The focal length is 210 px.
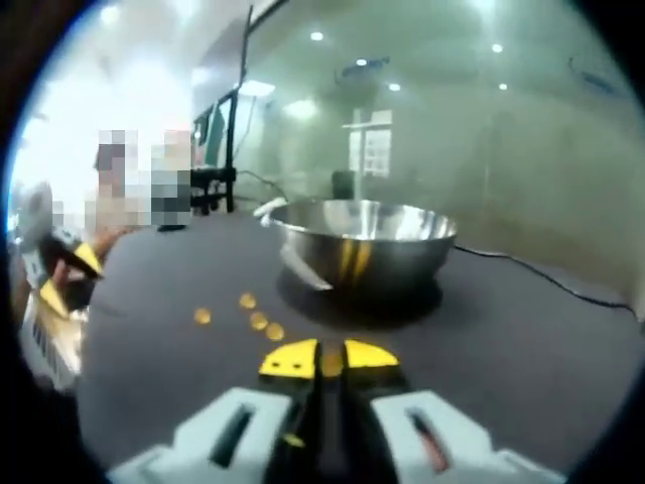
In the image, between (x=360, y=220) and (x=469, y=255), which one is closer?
(x=360, y=220)

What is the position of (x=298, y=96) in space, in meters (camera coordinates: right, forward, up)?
(-0.144, 0.786, 0.670)

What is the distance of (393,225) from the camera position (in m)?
0.28

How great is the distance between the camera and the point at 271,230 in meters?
0.49

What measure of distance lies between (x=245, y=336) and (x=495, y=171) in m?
0.57

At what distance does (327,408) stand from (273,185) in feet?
3.54

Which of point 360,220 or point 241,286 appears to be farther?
point 360,220

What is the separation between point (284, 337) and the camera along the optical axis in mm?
168

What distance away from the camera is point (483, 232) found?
43.2 centimetres

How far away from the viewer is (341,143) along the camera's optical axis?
27.64 inches

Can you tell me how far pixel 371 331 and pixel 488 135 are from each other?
1.694ft

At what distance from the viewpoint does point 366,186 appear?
0.68m

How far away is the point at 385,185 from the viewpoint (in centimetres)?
62.6

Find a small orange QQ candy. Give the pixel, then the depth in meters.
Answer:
(331, 360), 0.146 meters

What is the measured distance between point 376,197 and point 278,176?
0.57 meters

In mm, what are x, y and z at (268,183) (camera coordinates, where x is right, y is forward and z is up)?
(-334, 1080, 330)

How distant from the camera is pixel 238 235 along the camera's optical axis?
0.45m
